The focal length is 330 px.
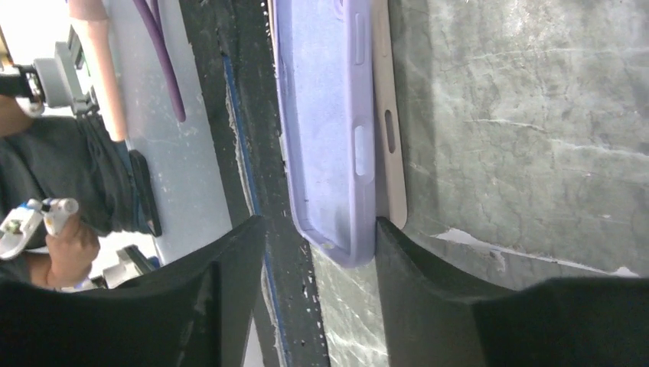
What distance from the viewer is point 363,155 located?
5.79 inches

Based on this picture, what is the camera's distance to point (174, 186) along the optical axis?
1.481ft

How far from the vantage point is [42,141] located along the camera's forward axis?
2.698ft

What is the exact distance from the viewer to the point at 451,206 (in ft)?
0.471

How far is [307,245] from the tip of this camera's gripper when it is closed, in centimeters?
9.4

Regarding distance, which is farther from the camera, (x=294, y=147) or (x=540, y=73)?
(x=294, y=147)

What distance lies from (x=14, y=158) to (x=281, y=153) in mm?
905

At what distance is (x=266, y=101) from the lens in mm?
229

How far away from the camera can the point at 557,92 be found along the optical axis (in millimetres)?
104

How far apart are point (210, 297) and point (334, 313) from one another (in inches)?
6.30

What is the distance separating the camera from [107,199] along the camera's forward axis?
2.981 ft

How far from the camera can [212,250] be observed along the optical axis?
0.338 ft

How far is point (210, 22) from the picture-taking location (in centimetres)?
25.7

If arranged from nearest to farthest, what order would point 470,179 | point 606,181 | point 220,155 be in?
point 606,181
point 470,179
point 220,155

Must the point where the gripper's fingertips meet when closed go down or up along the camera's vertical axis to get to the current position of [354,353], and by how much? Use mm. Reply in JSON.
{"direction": "down", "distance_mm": 100}

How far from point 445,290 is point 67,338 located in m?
0.067

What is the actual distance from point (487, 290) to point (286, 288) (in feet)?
0.740

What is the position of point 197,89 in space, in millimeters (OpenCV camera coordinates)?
(-124, -87, 308)

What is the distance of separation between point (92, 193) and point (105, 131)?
171 millimetres

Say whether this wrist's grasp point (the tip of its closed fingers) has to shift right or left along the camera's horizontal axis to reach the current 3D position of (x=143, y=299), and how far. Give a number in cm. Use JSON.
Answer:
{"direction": "left", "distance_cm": 2.9}

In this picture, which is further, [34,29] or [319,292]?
[34,29]

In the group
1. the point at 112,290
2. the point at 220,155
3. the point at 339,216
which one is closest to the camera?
the point at 112,290

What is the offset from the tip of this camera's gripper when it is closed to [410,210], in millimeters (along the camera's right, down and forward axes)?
(44, -5, 12)

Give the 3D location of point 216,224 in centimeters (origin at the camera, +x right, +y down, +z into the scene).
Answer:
(-12.3, 4.6, 36.0)

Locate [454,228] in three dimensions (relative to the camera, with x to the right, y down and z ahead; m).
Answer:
(0.055, 0.021, 0.145)

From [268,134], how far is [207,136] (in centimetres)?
10.9
